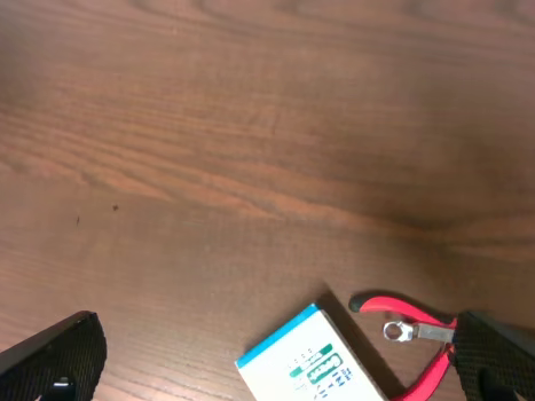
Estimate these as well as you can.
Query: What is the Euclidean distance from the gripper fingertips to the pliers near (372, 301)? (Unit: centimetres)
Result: 21.6 cm, roughly.
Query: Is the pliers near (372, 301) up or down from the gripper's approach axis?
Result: The gripper should go down.
